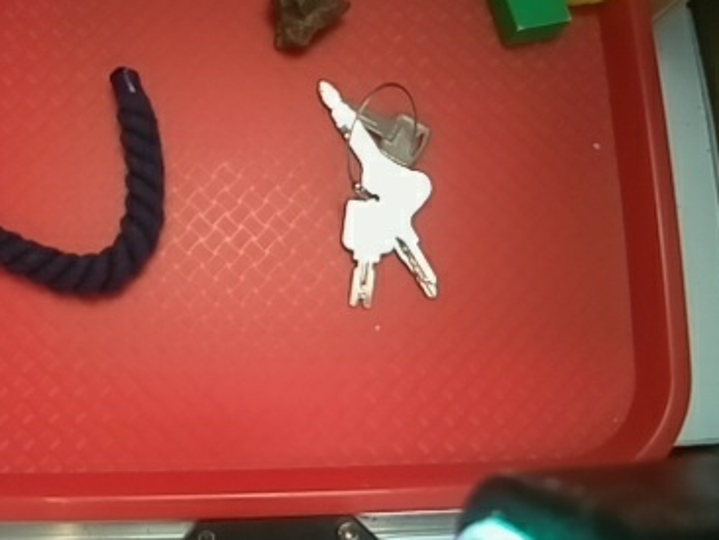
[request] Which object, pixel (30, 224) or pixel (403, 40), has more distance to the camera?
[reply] pixel (403, 40)
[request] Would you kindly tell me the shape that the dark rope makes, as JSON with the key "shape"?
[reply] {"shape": "curved"}
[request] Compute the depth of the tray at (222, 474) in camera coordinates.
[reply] 27.5 centimetres
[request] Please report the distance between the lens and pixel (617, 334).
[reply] 33.4 centimetres
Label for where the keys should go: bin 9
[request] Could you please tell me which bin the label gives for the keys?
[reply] The label says the keys should go in bin 9.
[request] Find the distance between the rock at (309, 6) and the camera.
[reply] 31.0 centimetres
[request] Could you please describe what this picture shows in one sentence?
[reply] The picture shows a red tray holding a bunch of keys on a wire ring, a piece of dark twisted rope, a brown rock-like object and part of a green block, with a blurry dark object at the bottom edge.
